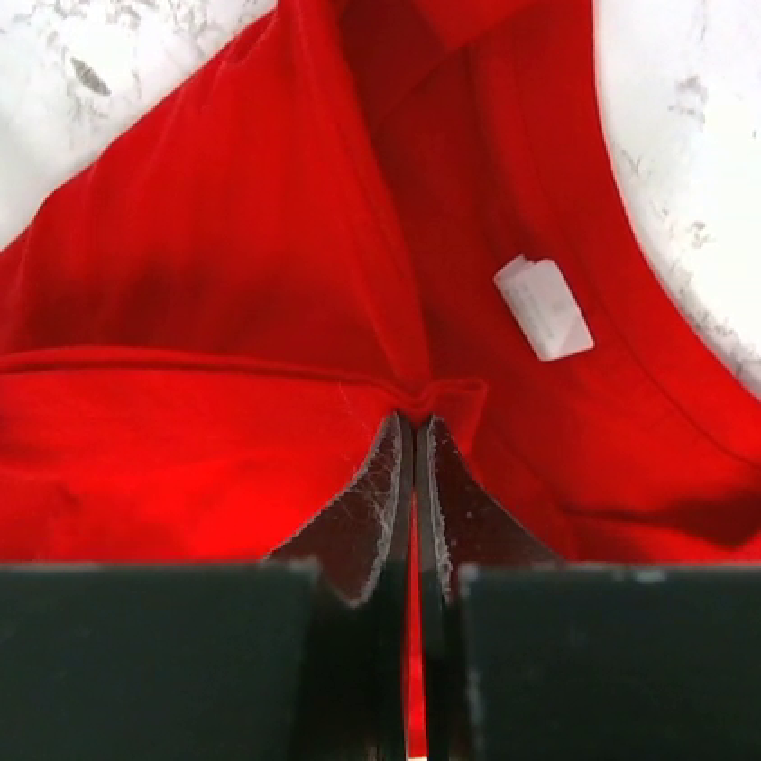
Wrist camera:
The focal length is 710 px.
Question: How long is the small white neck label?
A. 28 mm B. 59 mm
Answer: A. 28 mm

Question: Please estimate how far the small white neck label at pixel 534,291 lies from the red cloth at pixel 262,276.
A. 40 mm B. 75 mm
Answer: B. 75 mm

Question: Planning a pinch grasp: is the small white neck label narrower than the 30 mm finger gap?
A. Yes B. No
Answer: A. Yes

